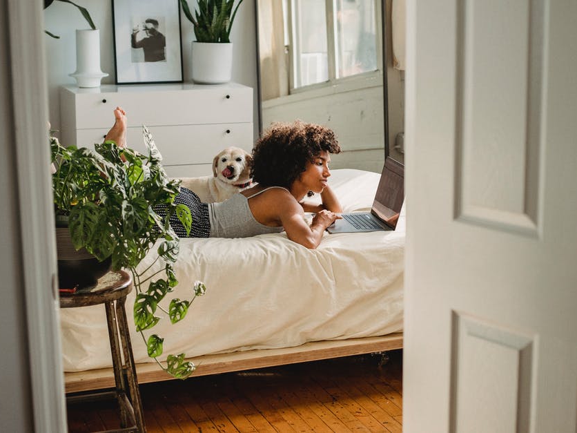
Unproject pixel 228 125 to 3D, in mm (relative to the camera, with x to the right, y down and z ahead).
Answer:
(-358, -540, 4680)

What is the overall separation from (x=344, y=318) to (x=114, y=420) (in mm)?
885

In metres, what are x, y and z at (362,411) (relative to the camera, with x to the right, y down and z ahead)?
(0.27, 0.70, 2.83)

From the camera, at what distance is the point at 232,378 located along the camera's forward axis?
315 centimetres

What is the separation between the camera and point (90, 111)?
4432 mm

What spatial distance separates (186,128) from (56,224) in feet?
8.44

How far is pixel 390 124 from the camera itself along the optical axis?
416cm

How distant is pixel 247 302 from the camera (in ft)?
8.93

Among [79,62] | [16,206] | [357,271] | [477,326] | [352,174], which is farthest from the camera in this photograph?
[79,62]

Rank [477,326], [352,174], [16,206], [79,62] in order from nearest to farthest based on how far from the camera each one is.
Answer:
1. [16,206]
2. [477,326]
3. [352,174]
4. [79,62]

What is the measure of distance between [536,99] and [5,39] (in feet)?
3.05

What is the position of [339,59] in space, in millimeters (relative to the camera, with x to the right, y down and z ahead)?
(284, -879, 4383)

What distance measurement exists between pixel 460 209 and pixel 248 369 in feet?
4.91

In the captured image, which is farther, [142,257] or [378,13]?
[378,13]

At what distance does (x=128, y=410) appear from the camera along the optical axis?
242 cm

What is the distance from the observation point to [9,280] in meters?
1.35

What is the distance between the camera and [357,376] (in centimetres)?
314

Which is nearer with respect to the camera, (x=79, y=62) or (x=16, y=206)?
(x=16, y=206)

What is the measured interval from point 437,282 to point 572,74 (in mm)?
532

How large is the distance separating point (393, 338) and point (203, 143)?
84.1 inches

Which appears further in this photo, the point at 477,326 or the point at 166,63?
the point at 166,63

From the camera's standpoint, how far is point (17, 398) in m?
1.39

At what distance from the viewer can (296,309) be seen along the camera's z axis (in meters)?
2.78
